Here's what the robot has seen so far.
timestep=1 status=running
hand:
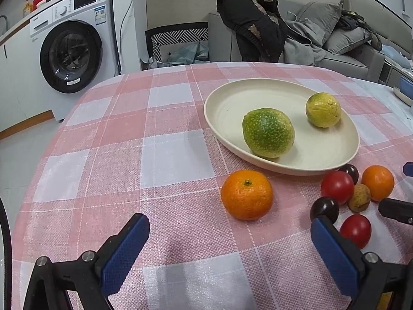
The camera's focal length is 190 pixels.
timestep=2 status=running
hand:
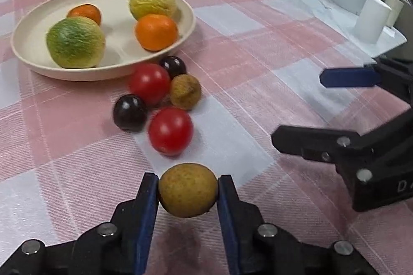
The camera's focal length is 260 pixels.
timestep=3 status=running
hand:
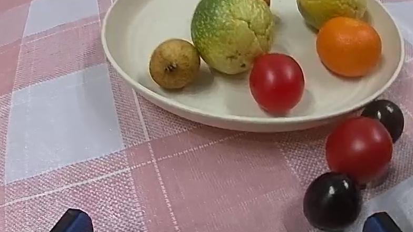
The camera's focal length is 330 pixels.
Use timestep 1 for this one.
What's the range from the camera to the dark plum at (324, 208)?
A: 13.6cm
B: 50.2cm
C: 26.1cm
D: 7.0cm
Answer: A
